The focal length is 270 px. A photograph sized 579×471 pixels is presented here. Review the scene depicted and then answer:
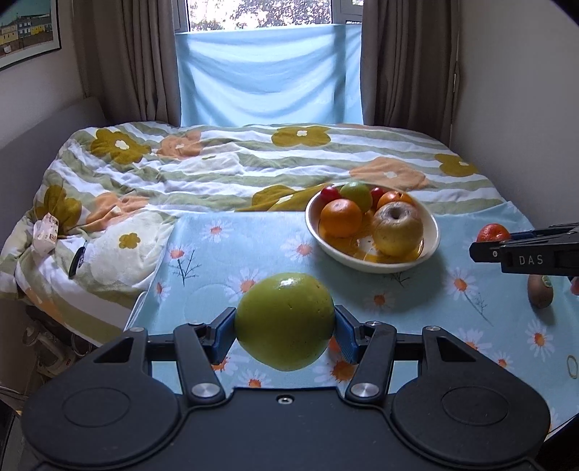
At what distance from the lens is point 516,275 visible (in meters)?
0.316

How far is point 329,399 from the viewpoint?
2.38 inches

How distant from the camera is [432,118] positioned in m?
1.304

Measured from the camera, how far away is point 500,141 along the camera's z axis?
0.865 meters

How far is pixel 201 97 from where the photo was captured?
57.00 inches

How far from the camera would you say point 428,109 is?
1.278 metres

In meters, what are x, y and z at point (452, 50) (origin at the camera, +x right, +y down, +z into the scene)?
(0.916, -1.104, 0.950)

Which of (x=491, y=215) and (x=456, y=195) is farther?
(x=456, y=195)

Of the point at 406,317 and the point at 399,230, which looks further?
the point at 399,230

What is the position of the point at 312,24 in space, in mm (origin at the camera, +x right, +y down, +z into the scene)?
(159, -1303, 1141)

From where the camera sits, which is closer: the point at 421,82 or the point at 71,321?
the point at 71,321

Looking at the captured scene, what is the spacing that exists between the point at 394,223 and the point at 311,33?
149.7 cm

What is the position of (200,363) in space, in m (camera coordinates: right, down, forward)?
(-0.026, 0.035, 0.075)

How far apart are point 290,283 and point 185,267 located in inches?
11.04

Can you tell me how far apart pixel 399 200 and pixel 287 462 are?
391 mm

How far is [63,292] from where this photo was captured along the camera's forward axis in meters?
0.598

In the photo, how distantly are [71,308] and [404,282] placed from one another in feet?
2.765

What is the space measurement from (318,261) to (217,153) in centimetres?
92.7

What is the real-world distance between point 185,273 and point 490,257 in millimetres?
362

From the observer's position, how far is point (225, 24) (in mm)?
1150

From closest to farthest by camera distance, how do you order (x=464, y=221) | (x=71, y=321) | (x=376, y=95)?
1. (x=464, y=221)
2. (x=71, y=321)
3. (x=376, y=95)

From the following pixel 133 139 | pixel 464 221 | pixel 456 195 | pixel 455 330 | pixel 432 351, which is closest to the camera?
pixel 432 351

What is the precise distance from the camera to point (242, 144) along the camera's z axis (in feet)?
3.614
